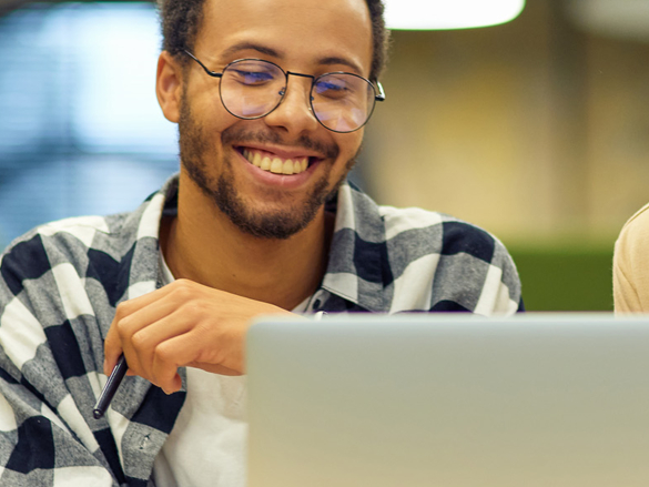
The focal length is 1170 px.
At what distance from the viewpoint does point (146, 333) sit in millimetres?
1029

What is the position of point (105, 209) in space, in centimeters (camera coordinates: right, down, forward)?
(-109, -18, 608)

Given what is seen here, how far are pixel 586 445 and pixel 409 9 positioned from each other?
161 inches

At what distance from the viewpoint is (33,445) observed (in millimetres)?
1303

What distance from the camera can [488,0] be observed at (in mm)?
4593

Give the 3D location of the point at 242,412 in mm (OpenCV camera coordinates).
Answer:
(-93, 195, 1376)

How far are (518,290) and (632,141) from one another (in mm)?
4488

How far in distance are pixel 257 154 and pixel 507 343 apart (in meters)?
0.89

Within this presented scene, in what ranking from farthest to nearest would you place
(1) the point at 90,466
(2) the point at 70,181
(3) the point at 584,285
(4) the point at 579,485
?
(2) the point at 70,181
(3) the point at 584,285
(1) the point at 90,466
(4) the point at 579,485

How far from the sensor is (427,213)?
163cm

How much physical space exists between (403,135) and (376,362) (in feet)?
17.6

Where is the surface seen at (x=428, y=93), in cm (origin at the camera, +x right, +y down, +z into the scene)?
(53, -77, 596)

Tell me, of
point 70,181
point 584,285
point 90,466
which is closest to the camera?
point 90,466

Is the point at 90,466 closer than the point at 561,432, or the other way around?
the point at 561,432

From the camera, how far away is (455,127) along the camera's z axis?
19.5 ft

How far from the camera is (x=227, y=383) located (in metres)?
1.39

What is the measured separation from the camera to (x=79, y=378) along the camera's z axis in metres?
1.36

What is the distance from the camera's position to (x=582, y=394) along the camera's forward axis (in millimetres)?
619

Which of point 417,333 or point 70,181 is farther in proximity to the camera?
point 70,181

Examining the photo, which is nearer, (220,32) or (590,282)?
(220,32)

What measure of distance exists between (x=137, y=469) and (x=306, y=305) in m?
0.33

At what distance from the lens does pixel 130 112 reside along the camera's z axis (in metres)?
6.08

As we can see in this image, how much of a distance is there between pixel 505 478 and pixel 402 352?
0.09 metres
